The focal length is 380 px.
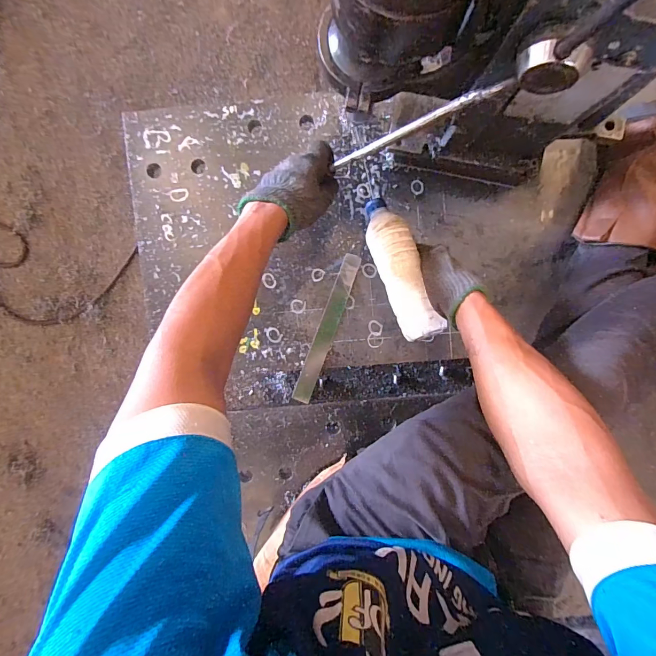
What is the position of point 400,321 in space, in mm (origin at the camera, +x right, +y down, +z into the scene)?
(105, -10, 548)

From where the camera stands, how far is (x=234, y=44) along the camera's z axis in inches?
55.67

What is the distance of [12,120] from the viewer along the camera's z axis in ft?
4.86

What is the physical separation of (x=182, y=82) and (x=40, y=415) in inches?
56.67

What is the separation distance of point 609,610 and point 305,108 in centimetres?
72.7

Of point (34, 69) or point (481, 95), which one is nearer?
point (481, 95)

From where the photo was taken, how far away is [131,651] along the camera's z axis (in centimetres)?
14.9

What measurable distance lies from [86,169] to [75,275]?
430 mm

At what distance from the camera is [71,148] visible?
1485 millimetres

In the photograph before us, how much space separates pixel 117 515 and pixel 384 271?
442mm

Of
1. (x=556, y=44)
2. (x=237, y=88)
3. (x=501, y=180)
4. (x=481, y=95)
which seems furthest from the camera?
(x=237, y=88)

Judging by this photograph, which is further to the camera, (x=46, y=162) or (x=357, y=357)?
(x=46, y=162)

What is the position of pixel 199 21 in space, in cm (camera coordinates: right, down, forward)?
(-49.1, -117.4, 143.9)

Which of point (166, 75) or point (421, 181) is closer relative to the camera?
point (421, 181)

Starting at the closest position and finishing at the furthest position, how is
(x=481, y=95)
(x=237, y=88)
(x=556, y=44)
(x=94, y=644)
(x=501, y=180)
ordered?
(x=94, y=644)
(x=556, y=44)
(x=481, y=95)
(x=501, y=180)
(x=237, y=88)

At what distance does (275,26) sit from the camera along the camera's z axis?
1.39 metres

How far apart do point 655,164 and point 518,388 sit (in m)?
0.45

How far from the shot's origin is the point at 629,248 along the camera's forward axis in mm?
528

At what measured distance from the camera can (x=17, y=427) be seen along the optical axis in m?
1.56

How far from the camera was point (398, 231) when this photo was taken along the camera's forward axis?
21.61 inches

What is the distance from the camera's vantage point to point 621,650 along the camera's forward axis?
224mm

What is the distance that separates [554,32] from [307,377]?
54.7 centimetres

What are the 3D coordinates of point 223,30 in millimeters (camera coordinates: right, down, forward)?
(-395, -1125, 1422)
